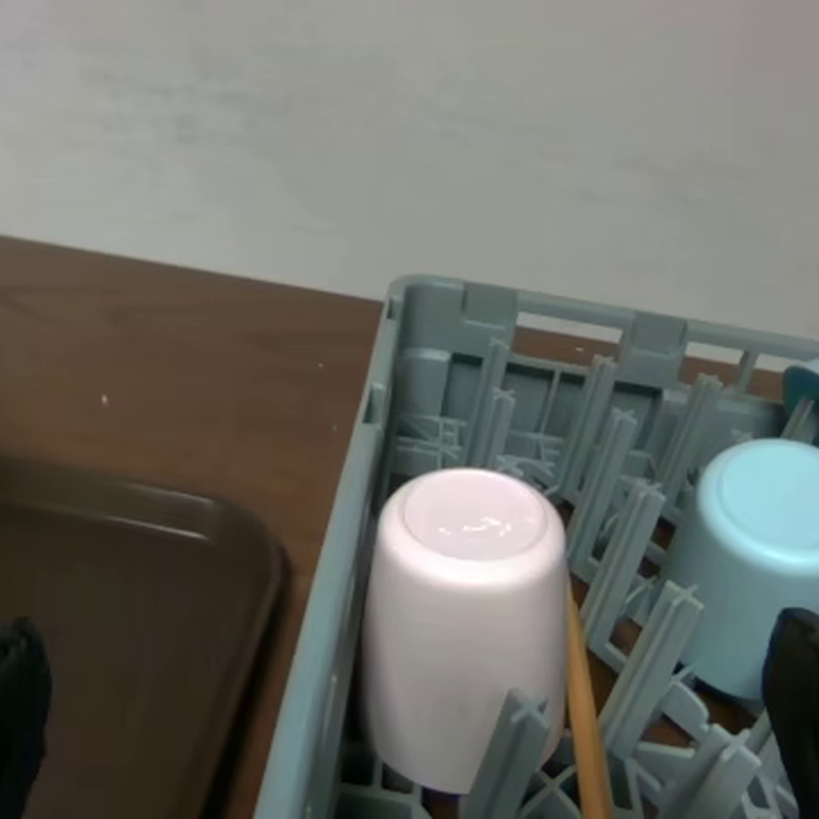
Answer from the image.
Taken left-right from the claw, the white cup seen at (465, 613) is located 2 cm to the right.
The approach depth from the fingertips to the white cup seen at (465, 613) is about 9 cm.
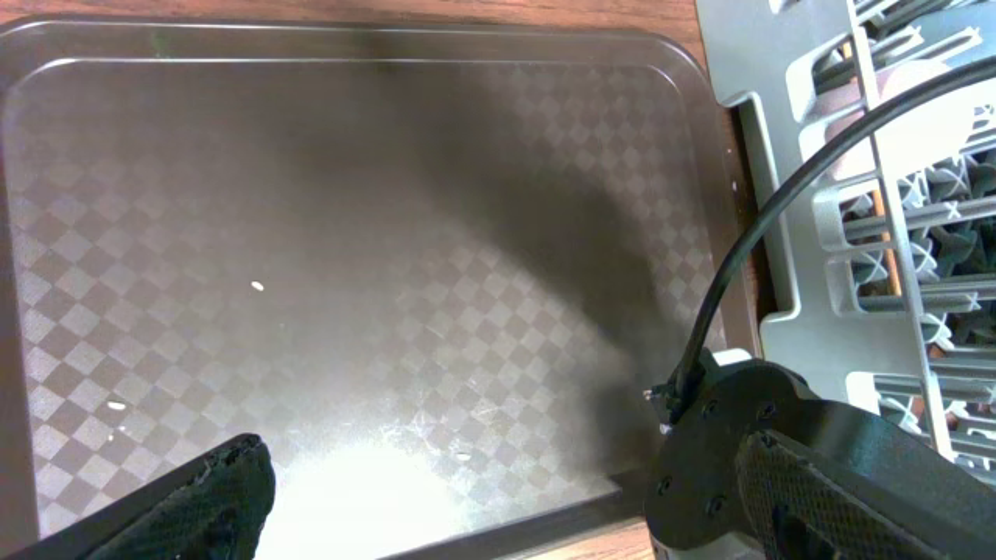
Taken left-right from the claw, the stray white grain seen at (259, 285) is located 12 cm to the left.
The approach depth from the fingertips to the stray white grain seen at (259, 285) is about 16 cm.
